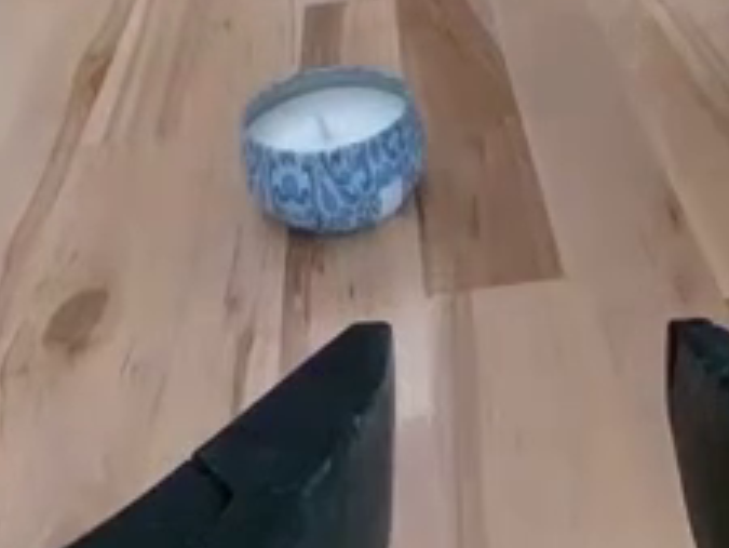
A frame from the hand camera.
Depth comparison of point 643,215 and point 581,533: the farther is point 643,215.
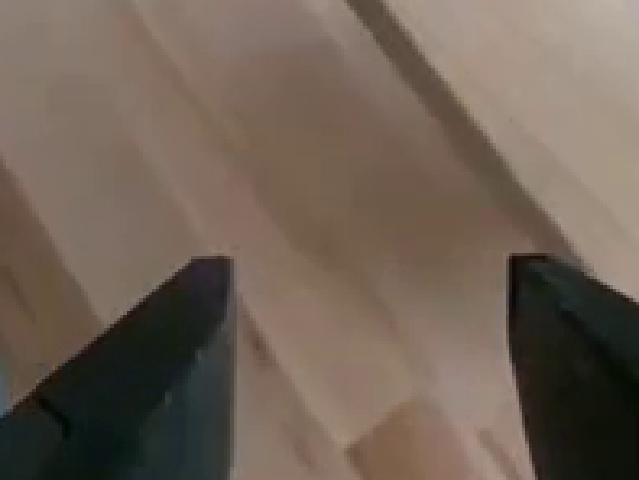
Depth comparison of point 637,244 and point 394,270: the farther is point 394,270.
